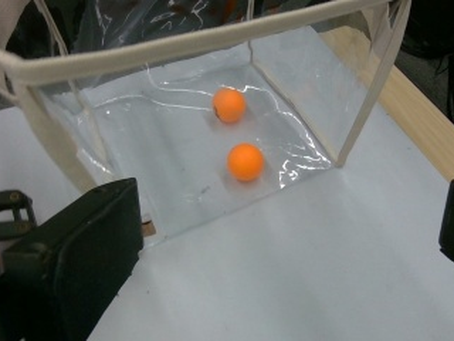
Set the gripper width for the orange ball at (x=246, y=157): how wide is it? 0.040 m
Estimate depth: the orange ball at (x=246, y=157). 0.325 m
